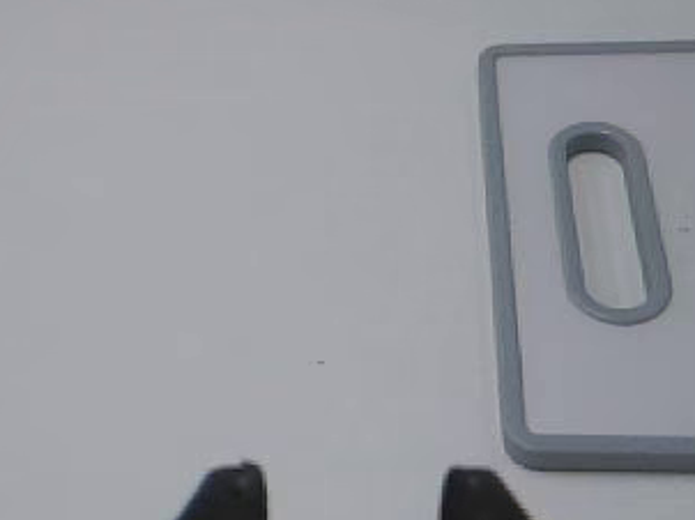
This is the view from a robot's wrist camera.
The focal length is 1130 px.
How broad is the handle at (x=578, y=139)?

0.042 m.

